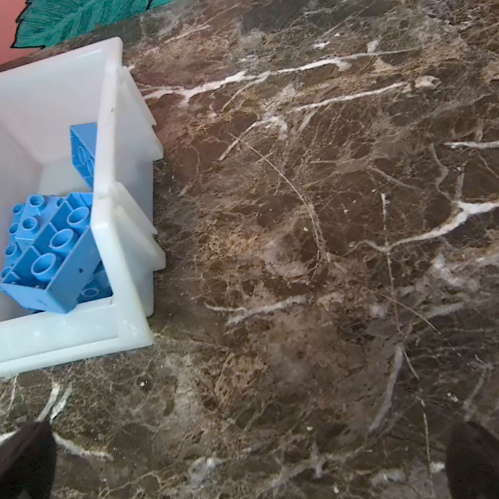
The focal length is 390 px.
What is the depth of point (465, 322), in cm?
20.2
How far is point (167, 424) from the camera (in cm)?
21.1
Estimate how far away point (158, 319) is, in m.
0.242
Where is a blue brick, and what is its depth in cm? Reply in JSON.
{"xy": [82, 134], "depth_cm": 28.8}
